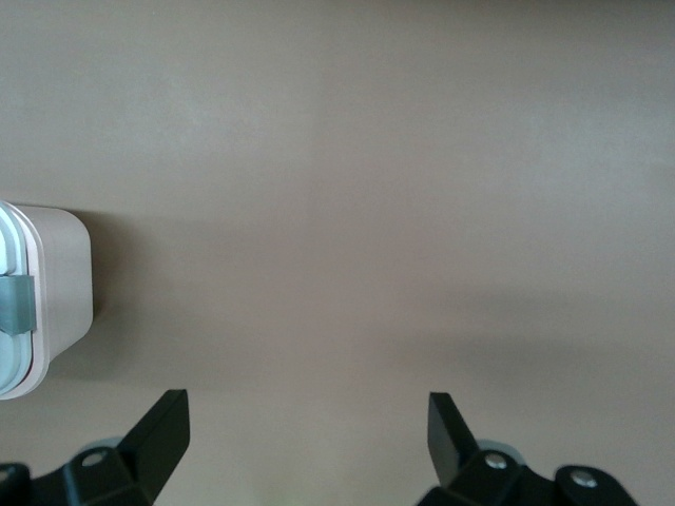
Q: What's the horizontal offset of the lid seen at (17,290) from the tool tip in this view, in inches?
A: Left: 13.1 inches.
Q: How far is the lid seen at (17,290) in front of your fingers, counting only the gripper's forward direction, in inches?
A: 10.7 inches.
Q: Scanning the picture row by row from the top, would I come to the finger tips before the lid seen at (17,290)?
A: No.
